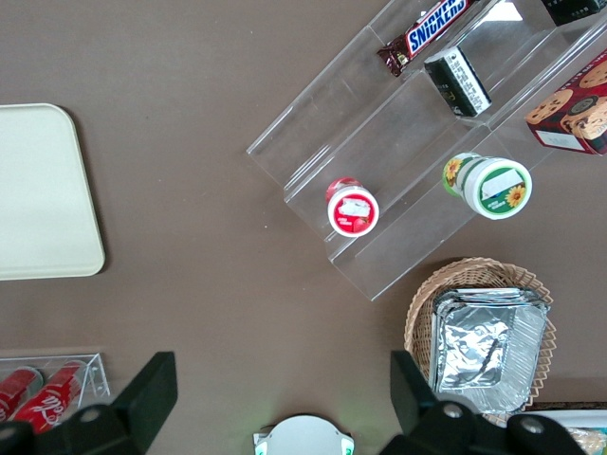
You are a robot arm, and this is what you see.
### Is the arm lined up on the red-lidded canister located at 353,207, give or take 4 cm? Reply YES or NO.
NO

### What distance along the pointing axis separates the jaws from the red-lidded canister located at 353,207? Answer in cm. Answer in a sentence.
In the pointing direction, the distance still to close between the jaws and the red-lidded canister located at 353,207 is 24.7 cm.

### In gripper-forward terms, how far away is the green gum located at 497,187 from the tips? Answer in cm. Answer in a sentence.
The along-axis distance from the fingertips to the green gum located at 497,187 works out to 18.1 cm.

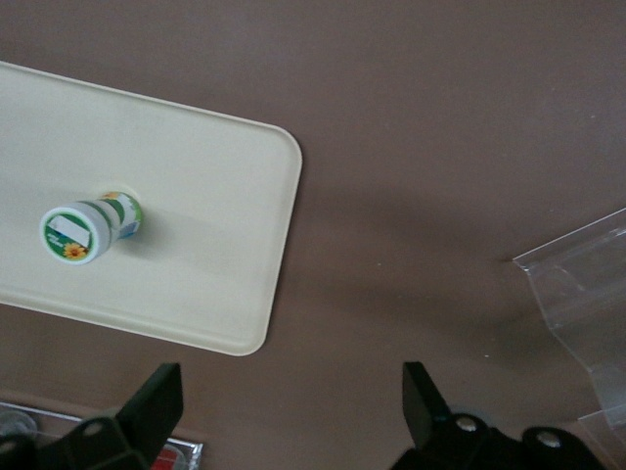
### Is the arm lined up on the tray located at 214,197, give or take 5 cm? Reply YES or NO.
NO

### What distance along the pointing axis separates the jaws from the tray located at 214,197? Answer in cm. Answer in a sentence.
In the pointing direction, the distance still to close between the jaws and the tray located at 214,197 is 25.4 cm.

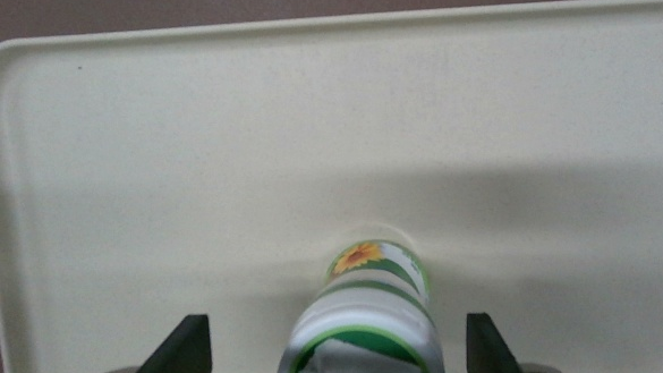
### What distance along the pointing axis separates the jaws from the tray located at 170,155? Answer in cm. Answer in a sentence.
In the pointing direction, the distance still to close between the jaws and the tray located at 170,155 is 6.9 cm.

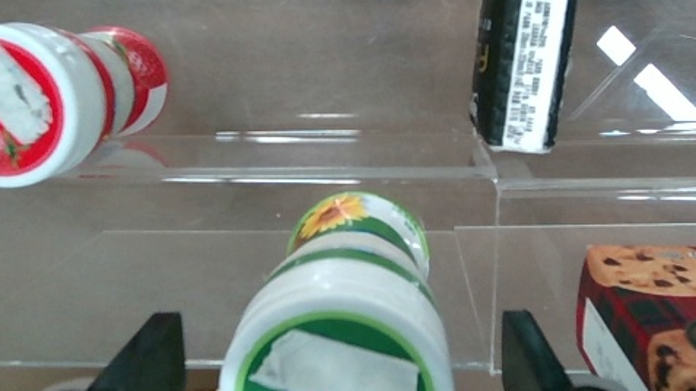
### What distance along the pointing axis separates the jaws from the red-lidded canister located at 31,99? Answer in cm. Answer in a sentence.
In the pointing direction, the distance still to close between the jaws and the red-lidded canister located at 31,99 is 3.3 cm.

